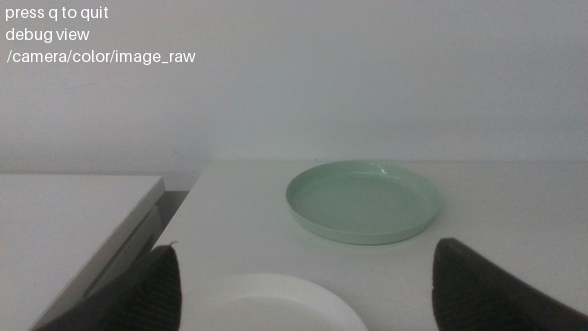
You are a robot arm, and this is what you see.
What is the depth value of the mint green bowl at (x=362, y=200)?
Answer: 55.1cm.
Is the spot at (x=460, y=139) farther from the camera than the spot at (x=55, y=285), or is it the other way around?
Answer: The spot at (x=460, y=139).
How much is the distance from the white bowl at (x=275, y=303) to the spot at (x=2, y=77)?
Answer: 57.5cm.
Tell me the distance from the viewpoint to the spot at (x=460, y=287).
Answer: 10.2cm.
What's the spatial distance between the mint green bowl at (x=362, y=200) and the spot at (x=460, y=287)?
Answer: 45.2cm.
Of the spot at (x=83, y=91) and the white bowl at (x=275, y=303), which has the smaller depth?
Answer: The white bowl at (x=275, y=303).
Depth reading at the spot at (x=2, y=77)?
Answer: 64.8cm.
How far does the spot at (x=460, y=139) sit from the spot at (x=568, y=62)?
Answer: 17.2cm.
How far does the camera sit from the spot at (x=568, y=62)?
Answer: 57.5cm.
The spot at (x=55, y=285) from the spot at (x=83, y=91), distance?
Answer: 34.5cm.
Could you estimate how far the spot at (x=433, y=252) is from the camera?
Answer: 44.4cm.
